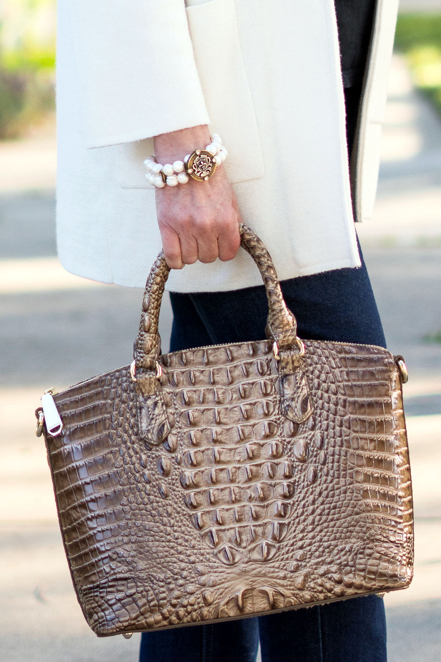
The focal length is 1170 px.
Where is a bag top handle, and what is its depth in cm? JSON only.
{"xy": [155, 292], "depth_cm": 116.5}
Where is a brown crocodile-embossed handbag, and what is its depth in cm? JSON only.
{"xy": [232, 474], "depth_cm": 114.6}
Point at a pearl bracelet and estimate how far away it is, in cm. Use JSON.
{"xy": [188, 166], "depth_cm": 111.1}
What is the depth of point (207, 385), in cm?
116.3
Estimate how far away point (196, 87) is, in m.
1.116
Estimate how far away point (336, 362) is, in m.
1.188
